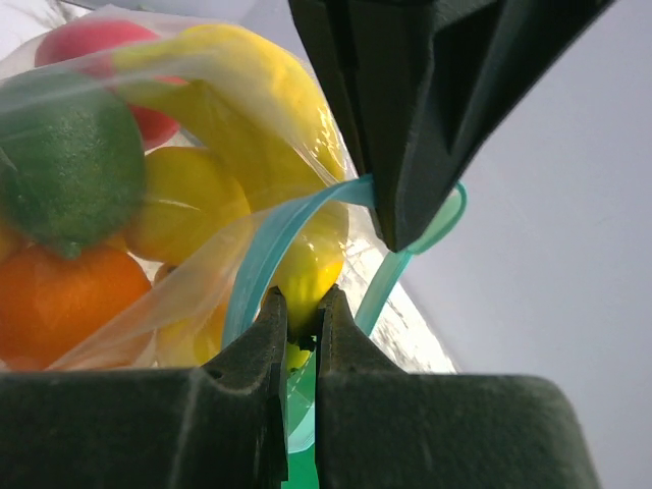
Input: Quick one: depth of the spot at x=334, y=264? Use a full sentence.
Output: The spot at x=334, y=264 appears at a camera distance of 13.8 centimeters.
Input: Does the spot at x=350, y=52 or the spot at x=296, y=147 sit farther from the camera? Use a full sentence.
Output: Of the two, the spot at x=350, y=52 and the spot at x=296, y=147, the farther is the spot at x=296, y=147.
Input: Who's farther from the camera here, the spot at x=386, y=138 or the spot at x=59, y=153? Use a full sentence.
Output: Out of the spot at x=386, y=138 and the spot at x=59, y=153, the one further from the camera is the spot at x=59, y=153.
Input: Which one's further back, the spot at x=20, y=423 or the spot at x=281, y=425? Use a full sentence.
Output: For the spot at x=20, y=423 versus the spot at x=281, y=425, the deeper object is the spot at x=281, y=425.
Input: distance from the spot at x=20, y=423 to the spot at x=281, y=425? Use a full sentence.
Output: The segment joining the spot at x=20, y=423 and the spot at x=281, y=425 has a length of 5.8 centimeters.
